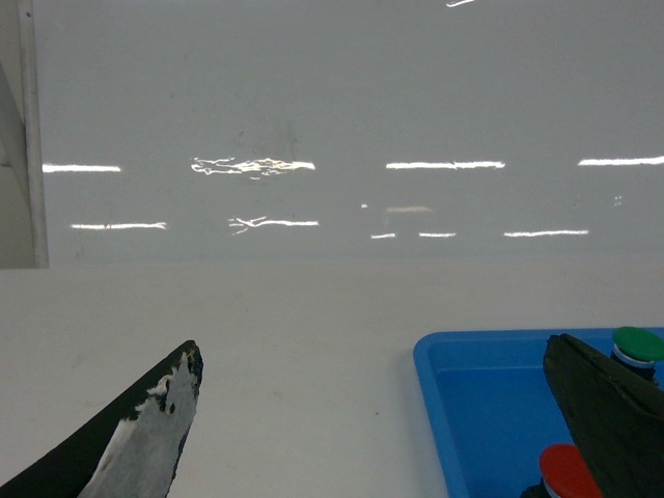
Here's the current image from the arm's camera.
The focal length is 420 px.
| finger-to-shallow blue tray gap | 29cm. |
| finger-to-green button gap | 31cm. |
